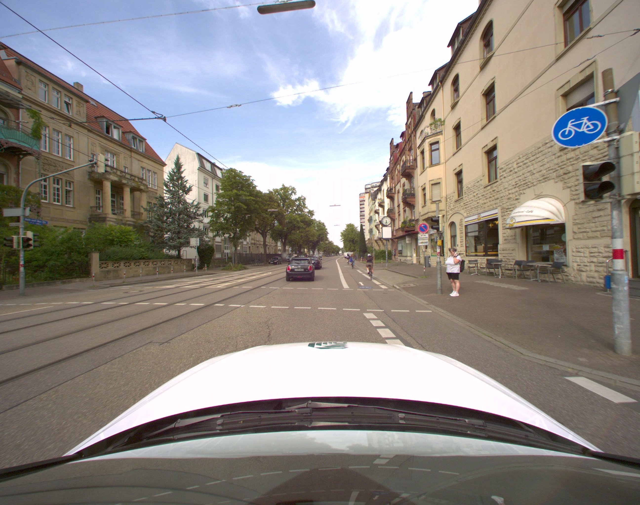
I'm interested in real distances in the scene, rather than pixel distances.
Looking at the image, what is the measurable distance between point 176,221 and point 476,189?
27.8 m

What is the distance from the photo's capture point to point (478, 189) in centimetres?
1482

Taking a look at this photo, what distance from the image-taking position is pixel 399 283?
1204 centimetres

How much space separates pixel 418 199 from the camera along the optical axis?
2701 cm

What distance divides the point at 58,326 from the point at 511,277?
1598cm

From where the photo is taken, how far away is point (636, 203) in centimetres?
697

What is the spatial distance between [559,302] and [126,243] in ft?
90.5

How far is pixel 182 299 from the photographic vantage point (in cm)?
855

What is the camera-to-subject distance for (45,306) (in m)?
8.00

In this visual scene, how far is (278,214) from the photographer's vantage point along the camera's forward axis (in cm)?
3918

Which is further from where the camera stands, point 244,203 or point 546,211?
point 244,203

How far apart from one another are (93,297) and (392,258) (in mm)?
39574

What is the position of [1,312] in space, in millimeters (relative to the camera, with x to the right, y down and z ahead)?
(-9899, 1856, 7347)

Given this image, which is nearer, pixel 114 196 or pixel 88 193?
pixel 88 193

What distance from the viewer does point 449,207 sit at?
19.0 m

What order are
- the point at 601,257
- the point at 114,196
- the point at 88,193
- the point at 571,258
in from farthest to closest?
the point at 114,196 → the point at 88,193 → the point at 571,258 → the point at 601,257

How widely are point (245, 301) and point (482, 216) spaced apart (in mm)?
14274

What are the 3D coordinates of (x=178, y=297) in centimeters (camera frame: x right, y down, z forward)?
(-557, 175, 912)

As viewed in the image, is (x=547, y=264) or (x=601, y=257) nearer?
(x=601, y=257)

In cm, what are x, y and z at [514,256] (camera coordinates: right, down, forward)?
(929, 26, 1169)

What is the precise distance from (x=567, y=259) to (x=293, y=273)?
11.8m

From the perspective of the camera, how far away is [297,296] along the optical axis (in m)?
8.84

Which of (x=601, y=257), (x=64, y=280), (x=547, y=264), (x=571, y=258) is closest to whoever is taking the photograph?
(x=601, y=257)
